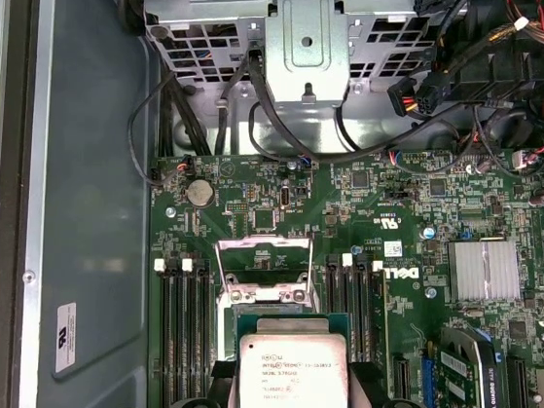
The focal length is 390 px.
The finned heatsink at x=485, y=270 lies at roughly 276 millimeters from the camera.
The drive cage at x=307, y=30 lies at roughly 226 millimeters from the camera.
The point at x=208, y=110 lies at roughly 326 millimeters from the camera.
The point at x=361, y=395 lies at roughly 124 millimeters from the camera.
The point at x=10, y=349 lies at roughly 140 millimeters from the camera.
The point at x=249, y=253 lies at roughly 292 millimeters from the camera.
